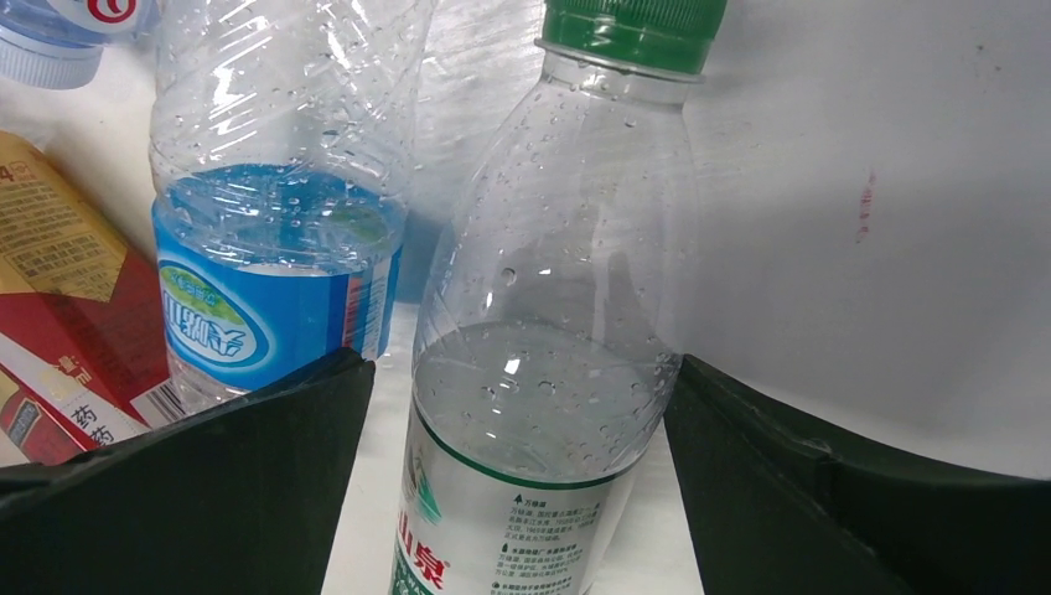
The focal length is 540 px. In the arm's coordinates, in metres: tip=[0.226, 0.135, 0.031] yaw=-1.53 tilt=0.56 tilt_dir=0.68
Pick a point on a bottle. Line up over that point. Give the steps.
Bottle: at (545, 352)
Where the gripper would land: (512, 360)
Offset right in the picture ≈ 0.016 m
Offset up in the picture ≈ 0.017 m
Picture right, in the arm's axes = (cos(yaw), sin(yaw)) = (cos(-1.53), sin(-1.53)) = (0.041, -0.999)
Picture up, in the arm's axes = (-sin(yaw), cos(yaw)) = (0.999, 0.041)
Move = offset right * picture right + offset up * picture up = 0.016 * (0.041, -0.999) + 0.017 * (0.999, 0.041) = (0.018, -0.015) m
New position = tip + move = (0.226, 0.135) + (0.018, -0.015) = (0.244, 0.120) m
Distance to move = sqrt(0.018^2 + (-0.015)^2) = 0.023 m
Lined up before the move (within 0.02 m)? 0.023 >= 0.02, so no
